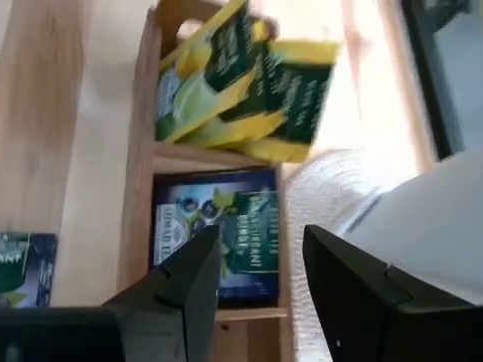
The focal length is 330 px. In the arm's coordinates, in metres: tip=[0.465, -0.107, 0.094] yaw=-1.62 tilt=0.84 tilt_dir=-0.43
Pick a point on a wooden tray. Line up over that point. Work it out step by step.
Wooden tray: at (254, 337)
Going straight down, the gripper lands at: (194, 271)
Gap right in the picture ≈ 0.035 m
Gap up in the picture ≈ -0.034 m
Picture right, in the arm's axes = (cos(yaw), sin(yaw)) = (cos(-1.62), sin(-1.62)) = (-0.049, -0.999)
Picture up, in the arm's axes = (-sin(yaw), cos(yaw)) = (0.999, -0.049)
Move = gap right × picture right + gap up × picture up = 0.035 × (-0.049, -0.999) + (-0.034) × (0.999, -0.049) = (-0.036, -0.033) m
New position = tip + move = (0.465, -0.107) + (-0.036, -0.033) = (0.429, -0.140) m
Length of the move = √((-0.036)² + (-0.033)²) = 0.049 m
Lined up before the move (within 0.02 m)? 0.049 ≥ 0.02, so no
